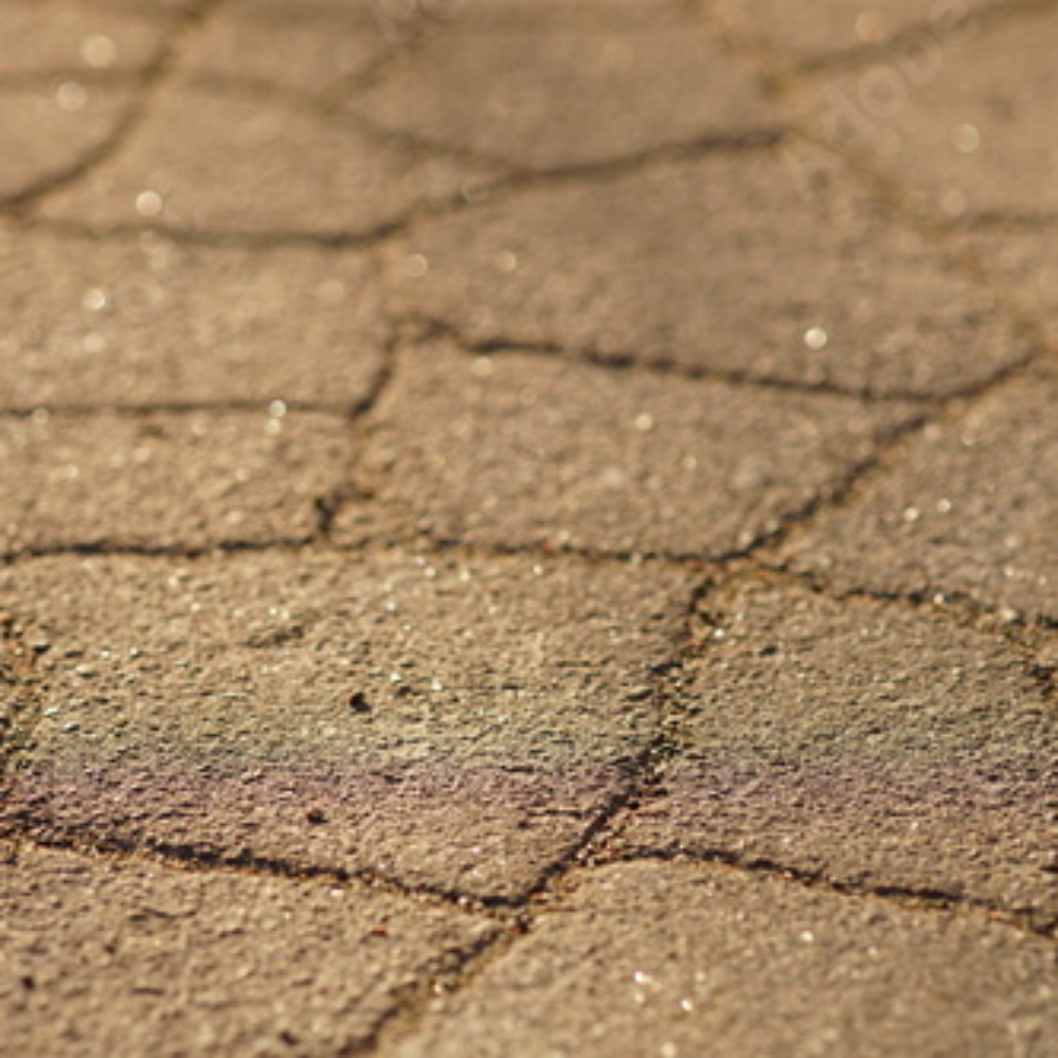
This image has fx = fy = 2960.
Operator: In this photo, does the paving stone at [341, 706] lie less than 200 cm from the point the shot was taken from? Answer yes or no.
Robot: yes
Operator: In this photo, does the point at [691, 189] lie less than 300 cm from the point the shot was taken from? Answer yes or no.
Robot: yes
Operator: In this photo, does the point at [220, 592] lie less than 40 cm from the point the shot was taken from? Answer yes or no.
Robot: no
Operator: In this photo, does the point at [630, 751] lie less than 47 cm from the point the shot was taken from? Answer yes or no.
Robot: no
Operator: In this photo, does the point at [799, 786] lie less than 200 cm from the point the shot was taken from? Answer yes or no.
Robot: yes
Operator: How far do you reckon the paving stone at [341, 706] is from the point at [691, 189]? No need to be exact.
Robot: Between the paving stone at [341, 706] and the point at [691, 189], the distance is 0.39 m.
